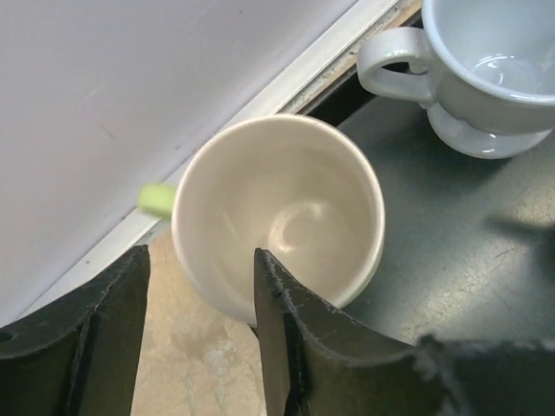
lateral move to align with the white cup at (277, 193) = Right: 3 cm.
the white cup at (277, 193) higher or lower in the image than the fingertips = Higher.
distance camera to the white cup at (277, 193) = 19 cm.
